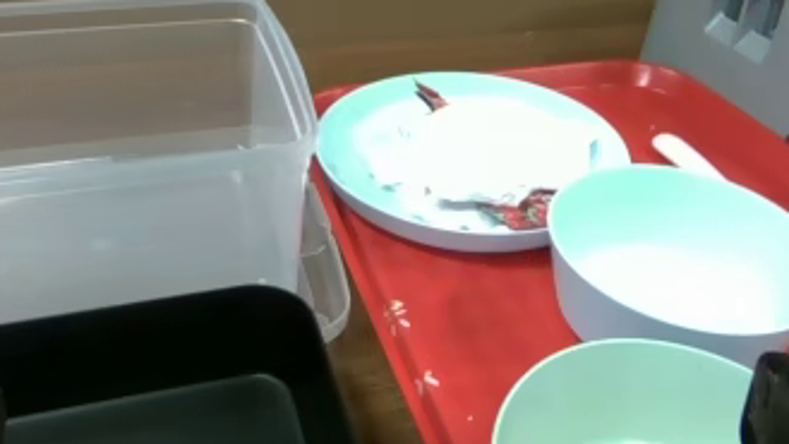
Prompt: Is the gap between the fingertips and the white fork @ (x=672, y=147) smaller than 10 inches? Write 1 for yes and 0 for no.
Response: 0

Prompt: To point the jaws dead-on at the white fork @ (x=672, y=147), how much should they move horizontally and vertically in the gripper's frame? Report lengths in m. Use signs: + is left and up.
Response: [-0.189, -0.162]

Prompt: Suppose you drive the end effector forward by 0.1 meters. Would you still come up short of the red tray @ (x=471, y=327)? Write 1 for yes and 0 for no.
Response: 1

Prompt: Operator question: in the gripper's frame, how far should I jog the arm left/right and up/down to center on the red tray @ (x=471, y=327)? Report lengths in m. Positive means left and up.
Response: [-0.045, -0.171]

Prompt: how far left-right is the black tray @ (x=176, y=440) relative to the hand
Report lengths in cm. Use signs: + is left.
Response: 7.5

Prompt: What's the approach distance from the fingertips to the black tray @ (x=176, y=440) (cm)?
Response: 14.3

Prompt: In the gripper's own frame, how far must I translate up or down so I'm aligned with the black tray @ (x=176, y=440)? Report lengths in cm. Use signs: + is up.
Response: -17.1

